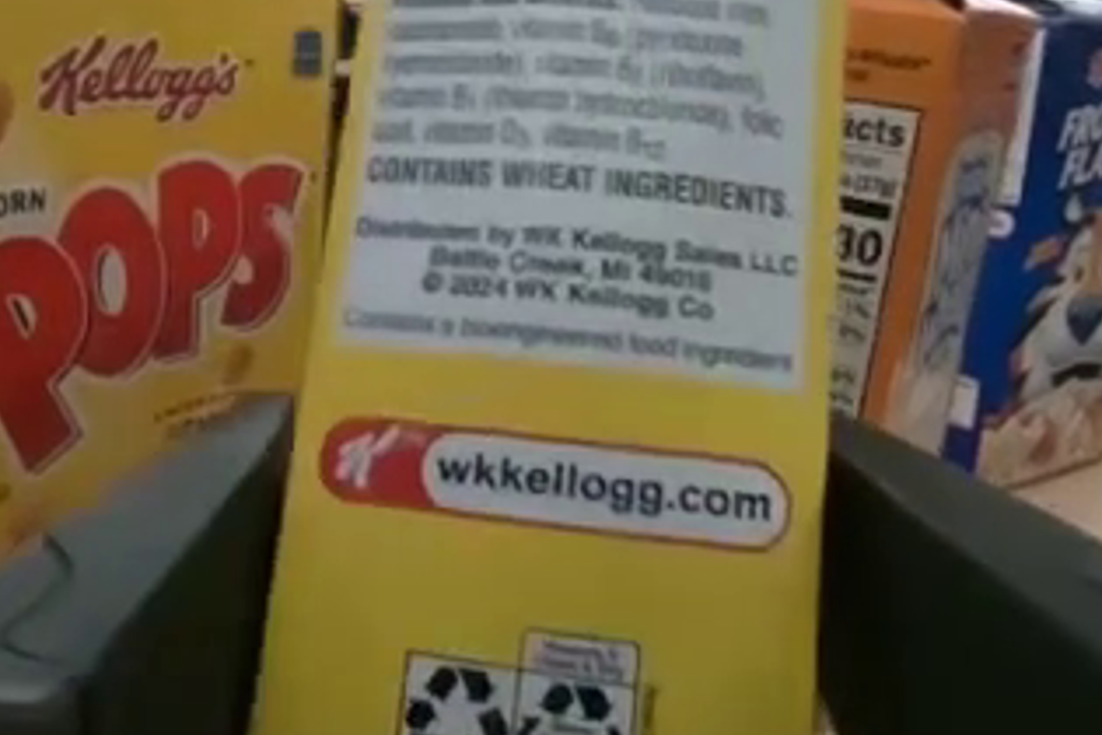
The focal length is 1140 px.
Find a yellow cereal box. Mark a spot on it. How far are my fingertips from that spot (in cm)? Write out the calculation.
Where the fingertips would meet: at (546, 449), depth ≈ 11.0 cm
Yellow cereal box: at (540, 698), depth ≈ 8.1 cm
Ahead = object depth − fingertip depth = 8.1 − 11.0 = -2.9 cm
Right of the fingertips ≈ -0.3 cm
Down from the fingertips ≈ 1.3 cm
Total distance = √(ahead² + right² + down²) = √((-2.9)² + (-0.3)² + 1.3²) = 3.2 cm
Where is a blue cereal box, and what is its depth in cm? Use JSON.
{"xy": [1037, 421], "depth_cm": 29.0}
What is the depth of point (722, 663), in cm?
8.0
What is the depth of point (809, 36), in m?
0.09
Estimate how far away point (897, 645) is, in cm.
8.1
